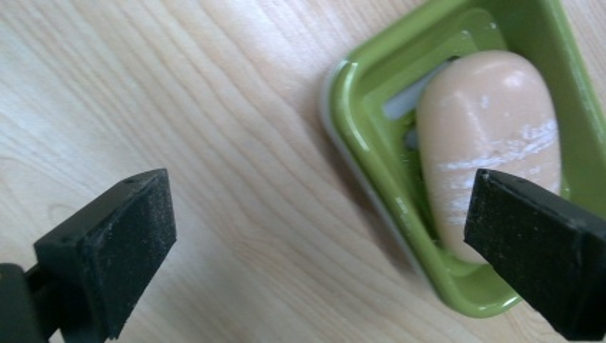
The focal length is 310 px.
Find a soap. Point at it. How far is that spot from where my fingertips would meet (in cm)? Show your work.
Where the fingertips would meet: at (327, 189), depth ~ 11.2 cm
Soap: at (485, 135), depth ~ 11.7 cm
Ahead = object depth - fingertip depth = 11.7 - 11.2 = 0.5 cm
Right of the fingertips ~ 6.1 cm
Down from the fingertips ~ -2.0 cm
Distance = sqrt(ahead**2 + right**2 + down**2) = sqrt(0.5**2 + 6.1**2 + (-2.0)**2) = 6.4 cm
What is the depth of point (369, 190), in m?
0.129
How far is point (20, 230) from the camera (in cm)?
14.1
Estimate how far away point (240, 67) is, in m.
0.138
